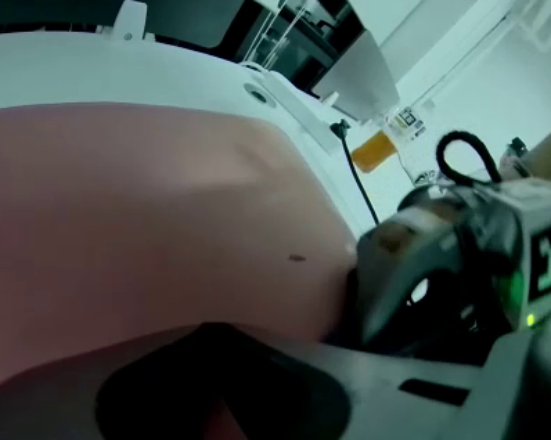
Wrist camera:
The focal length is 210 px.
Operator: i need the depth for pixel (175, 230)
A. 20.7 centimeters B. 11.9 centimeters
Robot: B
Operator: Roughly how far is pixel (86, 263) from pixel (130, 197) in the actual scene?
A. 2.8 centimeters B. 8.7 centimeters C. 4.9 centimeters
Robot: C
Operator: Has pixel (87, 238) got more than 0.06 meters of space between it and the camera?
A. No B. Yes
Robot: B
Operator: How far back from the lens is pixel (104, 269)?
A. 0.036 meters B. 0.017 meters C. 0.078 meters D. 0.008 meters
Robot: C
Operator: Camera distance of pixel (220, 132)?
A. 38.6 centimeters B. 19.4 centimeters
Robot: B
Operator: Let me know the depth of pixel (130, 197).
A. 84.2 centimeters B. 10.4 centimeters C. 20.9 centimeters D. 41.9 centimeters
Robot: B
